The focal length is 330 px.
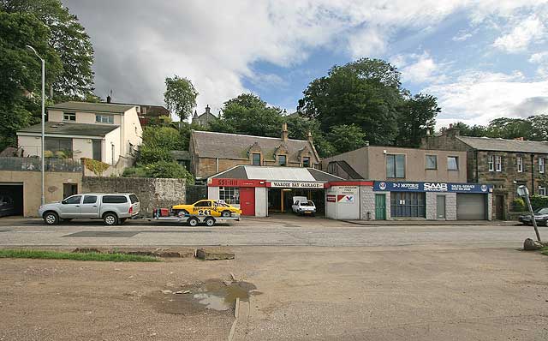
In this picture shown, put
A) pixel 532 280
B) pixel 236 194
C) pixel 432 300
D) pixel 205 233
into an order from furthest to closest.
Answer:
pixel 236 194
pixel 205 233
pixel 532 280
pixel 432 300

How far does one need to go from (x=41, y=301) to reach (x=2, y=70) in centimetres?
3475

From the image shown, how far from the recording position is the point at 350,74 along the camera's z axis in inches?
2458

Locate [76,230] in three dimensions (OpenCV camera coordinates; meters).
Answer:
(-9.50, 2.91, 15.66)

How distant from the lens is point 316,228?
20469 mm

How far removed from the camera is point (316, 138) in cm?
4919

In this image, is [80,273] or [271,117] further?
[271,117]

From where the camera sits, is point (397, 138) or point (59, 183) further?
point (397, 138)

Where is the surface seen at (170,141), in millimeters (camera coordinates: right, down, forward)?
(-14200, -3948, 44750)

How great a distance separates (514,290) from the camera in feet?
24.8

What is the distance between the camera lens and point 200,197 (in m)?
27.3

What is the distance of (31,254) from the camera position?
9.07 meters

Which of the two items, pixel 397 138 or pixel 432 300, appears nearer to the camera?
pixel 432 300

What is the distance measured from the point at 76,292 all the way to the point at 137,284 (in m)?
1.15

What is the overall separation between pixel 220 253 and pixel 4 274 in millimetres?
5206

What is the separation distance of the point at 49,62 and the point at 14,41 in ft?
11.5

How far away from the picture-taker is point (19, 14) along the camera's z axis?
32688mm

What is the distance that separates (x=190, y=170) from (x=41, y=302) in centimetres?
3474

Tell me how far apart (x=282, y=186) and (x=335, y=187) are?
188 inches

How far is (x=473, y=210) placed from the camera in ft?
103

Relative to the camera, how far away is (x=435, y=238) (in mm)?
16766

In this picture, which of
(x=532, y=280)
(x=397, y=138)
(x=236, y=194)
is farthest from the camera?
(x=397, y=138)

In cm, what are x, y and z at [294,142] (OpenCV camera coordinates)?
(279, -370, 4322)
